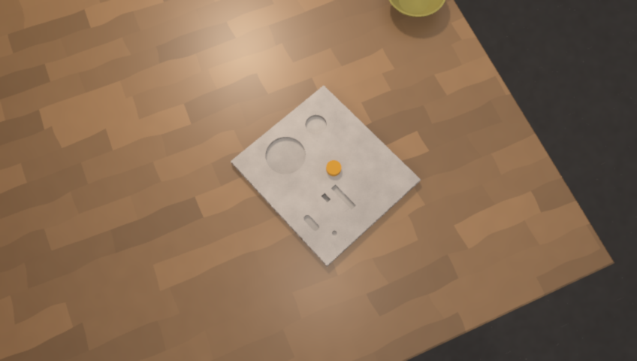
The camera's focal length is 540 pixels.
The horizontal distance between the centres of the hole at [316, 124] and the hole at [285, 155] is 5.6 cm.
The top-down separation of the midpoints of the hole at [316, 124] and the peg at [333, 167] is 6.3 cm.
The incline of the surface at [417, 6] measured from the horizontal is 0°.
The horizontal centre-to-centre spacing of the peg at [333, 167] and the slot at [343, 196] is 3.7 cm.
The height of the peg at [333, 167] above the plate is 0.7 cm.
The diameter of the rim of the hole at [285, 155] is 4.9 cm.
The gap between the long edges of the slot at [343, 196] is 0.7 cm.
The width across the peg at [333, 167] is 1.8 cm.
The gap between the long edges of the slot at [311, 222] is 0.9 cm.
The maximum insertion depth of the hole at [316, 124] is 0.5 cm.
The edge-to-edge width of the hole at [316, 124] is 2.7 cm.
